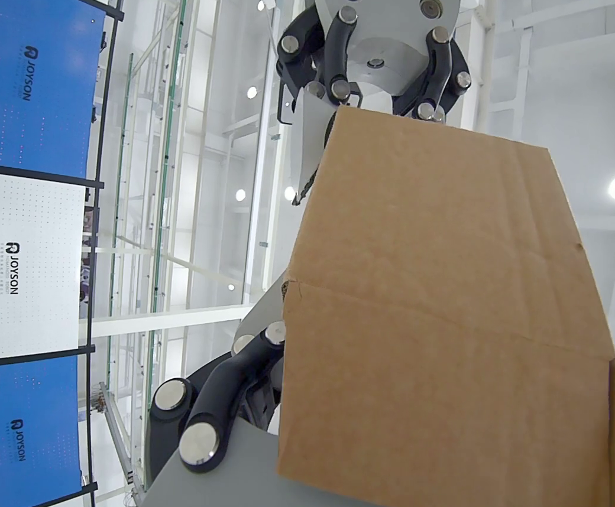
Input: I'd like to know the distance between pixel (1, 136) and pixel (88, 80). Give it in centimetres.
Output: 73.3 cm
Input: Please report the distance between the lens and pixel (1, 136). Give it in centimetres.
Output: 184.4 cm
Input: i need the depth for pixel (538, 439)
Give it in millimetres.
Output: 49 mm
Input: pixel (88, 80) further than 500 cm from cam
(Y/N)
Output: N
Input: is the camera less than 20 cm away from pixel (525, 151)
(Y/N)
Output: Y
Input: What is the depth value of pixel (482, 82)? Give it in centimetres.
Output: 333.6 cm
